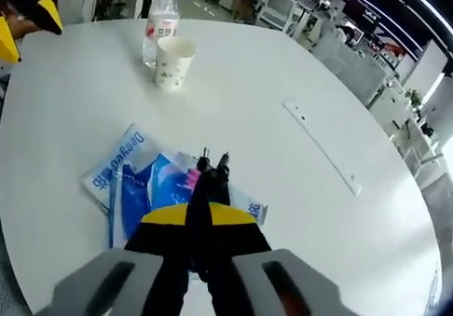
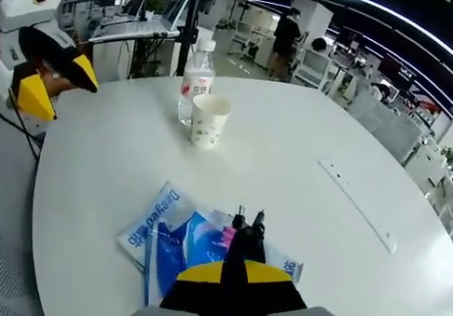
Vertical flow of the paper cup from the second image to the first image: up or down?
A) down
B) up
B
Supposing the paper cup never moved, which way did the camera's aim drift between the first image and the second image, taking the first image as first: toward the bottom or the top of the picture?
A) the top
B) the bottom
A
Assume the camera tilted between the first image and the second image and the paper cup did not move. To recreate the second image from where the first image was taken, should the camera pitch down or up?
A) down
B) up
B
